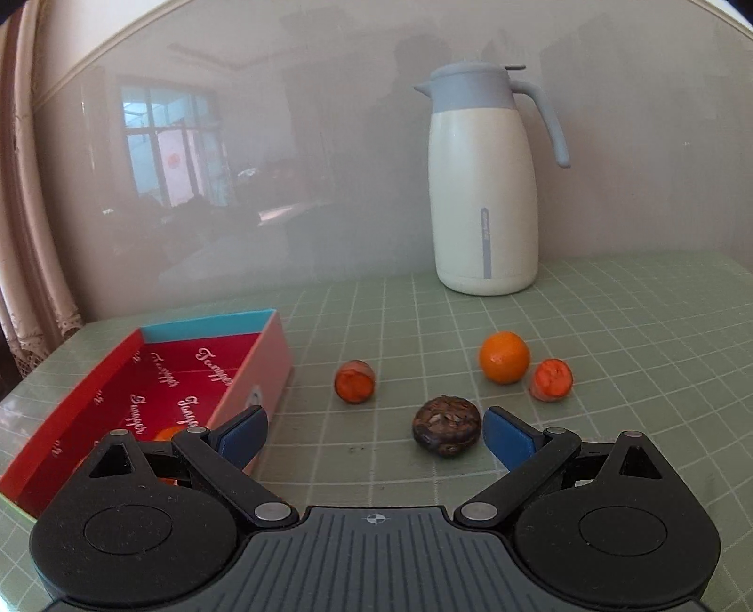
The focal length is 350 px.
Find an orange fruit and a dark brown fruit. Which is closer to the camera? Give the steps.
Orange fruit: pixel (503, 353), depth ~ 23.8 cm
Dark brown fruit: pixel (448, 423), depth ~ 19.2 cm
Compare the depths: 19.2 < 23.8
Closer: dark brown fruit
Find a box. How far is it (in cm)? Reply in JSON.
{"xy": [176, 374], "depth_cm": 32.2}
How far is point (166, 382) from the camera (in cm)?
31.3
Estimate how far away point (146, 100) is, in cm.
40.1
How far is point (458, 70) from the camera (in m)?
0.29
